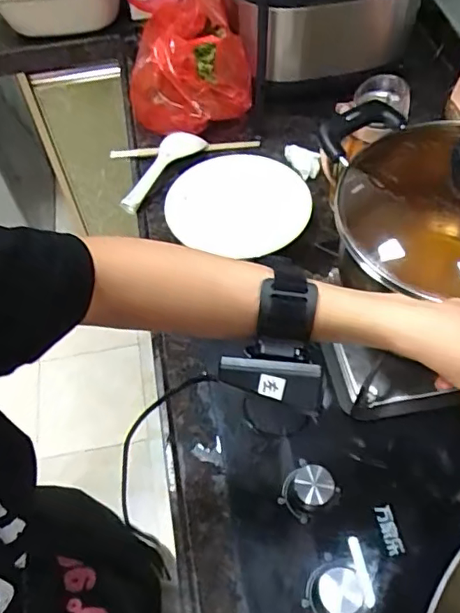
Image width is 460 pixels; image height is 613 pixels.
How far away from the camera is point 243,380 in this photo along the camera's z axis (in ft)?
1.159

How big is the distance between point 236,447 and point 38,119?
0.936 metres

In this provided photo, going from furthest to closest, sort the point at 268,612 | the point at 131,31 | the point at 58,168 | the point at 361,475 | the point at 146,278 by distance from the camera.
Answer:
the point at 58,168 > the point at 131,31 > the point at 361,475 > the point at 268,612 > the point at 146,278

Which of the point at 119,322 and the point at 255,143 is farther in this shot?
the point at 255,143

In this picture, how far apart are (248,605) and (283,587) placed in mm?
36

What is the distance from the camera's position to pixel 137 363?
147.6cm

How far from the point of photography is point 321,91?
32.31 inches

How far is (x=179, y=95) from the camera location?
2.641 feet

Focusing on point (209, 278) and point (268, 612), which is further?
point (268, 612)

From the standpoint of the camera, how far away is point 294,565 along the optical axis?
517mm

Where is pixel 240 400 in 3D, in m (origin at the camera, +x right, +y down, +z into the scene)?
(0.012, 0.105, 0.603)

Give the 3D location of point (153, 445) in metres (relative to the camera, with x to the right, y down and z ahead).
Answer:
(-0.189, 0.340, 1.316)

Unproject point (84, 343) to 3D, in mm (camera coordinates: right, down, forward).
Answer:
(-384, 96, 1407)

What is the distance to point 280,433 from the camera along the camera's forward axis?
581mm

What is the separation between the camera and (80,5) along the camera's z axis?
38.45 inches

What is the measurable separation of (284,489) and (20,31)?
0.978 m

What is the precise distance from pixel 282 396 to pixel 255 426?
254 millimetres

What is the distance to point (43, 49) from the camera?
103.4cm

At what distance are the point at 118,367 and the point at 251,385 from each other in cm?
115.1

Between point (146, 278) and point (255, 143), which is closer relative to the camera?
point (146, 278)

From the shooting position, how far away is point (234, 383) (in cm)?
35.6

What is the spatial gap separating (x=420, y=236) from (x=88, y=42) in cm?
74.5

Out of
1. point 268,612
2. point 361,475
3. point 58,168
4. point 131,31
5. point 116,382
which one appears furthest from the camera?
point 116,382
